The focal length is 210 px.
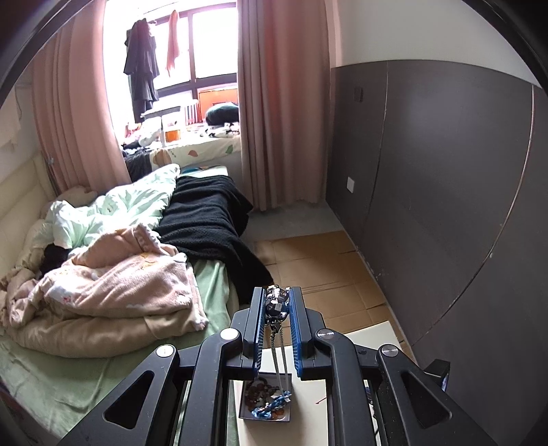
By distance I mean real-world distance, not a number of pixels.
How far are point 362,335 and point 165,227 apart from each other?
0.798m

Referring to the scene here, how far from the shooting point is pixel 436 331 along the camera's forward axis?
61.3 centimetres

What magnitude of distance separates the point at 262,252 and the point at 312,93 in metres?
1.125

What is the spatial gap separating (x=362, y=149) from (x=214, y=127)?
1128 mm

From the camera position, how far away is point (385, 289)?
1.029 m

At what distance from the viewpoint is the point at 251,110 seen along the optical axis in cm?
117.7

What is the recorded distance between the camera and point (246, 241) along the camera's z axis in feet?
4.774

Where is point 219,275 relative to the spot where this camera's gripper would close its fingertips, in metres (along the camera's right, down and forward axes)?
(-0.186, 0.087, 0.544)

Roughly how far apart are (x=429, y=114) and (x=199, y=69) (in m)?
2.225

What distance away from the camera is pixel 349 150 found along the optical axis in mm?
1221

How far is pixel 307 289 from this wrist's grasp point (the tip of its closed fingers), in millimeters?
1033

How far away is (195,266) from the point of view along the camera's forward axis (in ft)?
2.227

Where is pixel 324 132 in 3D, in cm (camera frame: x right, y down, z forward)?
(34.7, -75.3, 134.7)

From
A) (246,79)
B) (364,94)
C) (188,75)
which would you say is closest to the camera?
(364,94)

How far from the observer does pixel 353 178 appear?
48.73 inches

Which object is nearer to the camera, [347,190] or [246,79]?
[246,79]

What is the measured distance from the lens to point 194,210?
3.142 ft

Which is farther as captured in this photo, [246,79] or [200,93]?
[200,93]

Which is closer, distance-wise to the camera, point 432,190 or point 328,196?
point 432,190

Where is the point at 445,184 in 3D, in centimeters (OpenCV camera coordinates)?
(59.7, -19.1, 54.3)

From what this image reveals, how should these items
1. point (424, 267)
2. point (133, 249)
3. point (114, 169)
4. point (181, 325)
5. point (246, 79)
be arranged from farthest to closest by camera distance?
point (114, 169)
point (246, 79)
point (424, 267)
point (133, 249)
point (181, 325)

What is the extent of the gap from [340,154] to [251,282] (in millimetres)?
1050

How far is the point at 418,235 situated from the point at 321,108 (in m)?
1.038

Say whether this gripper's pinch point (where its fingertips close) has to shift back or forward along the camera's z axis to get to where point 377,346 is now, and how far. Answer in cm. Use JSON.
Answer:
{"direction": "forward", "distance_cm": 30.9}

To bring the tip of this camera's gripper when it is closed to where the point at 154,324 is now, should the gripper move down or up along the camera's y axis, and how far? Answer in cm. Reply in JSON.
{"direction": "down", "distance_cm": 18.2}

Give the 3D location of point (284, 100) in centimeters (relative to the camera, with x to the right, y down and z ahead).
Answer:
(6.1, -90.5, 117.5)

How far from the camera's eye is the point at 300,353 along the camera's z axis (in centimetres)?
7.3
